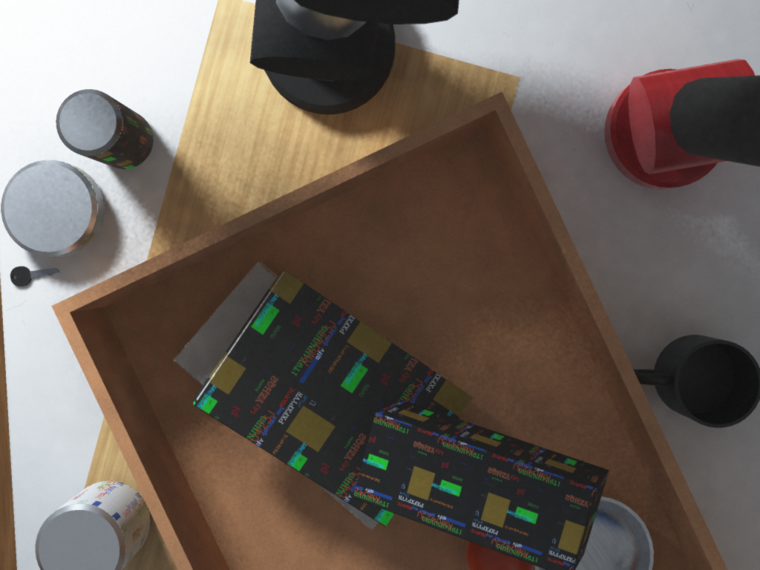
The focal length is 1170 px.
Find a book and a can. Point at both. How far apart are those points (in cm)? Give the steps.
Book: at (317, 387), depth ≈ 97.4 cm
Can: at (104, 129), depth ≈ 92.0 cm
Difference in the image plane ≈ 26.5 cm
Depth difference = 97.4 - 92.0 = 5.4 cm
Straight-line distance = √(difference in the image plane² + depth difference²) = √(26.5² + 5.4²) = 27.0 cm
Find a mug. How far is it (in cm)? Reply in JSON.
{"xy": [706, 380], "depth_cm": 105.3}
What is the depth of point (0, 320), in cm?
180.4
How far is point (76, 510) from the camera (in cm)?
94.8
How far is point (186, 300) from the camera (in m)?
1.053
